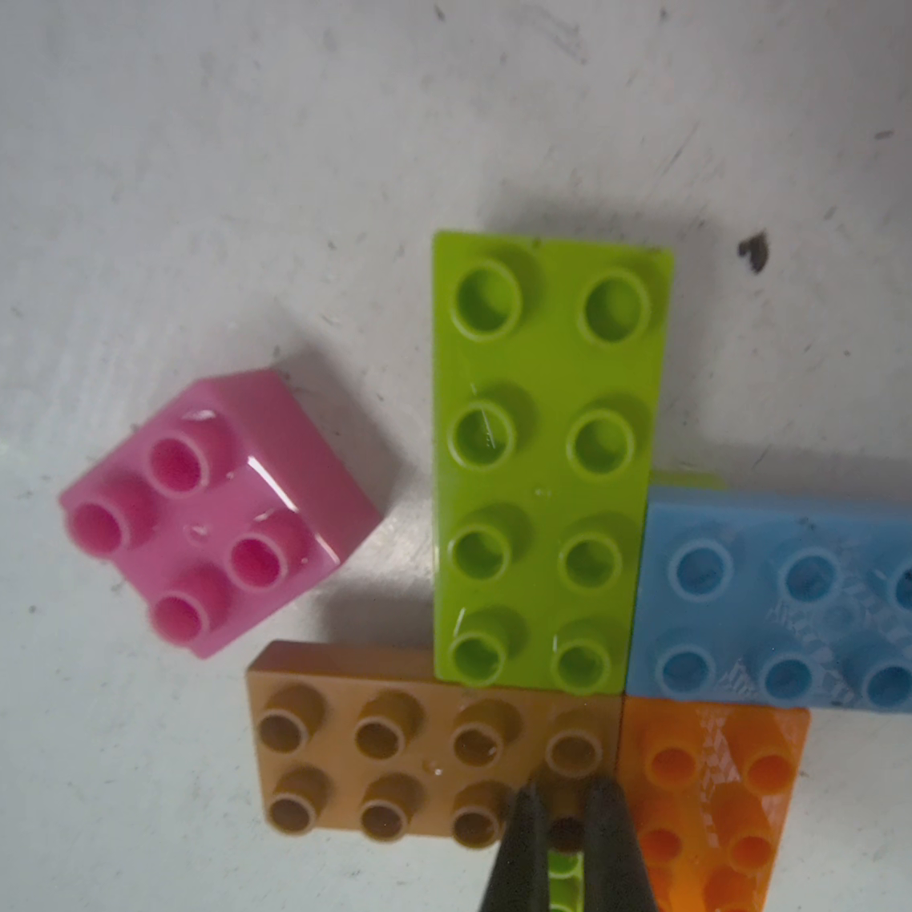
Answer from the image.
### Suppose a caption reads 'the orange brick at 716,800 appears on the right side of the brown brick at 424,748'. Is the caption in error?
No

### Is the orange brick at 716,800's pixel column index in the image higher than the brown brick at 424,748's?
Yes

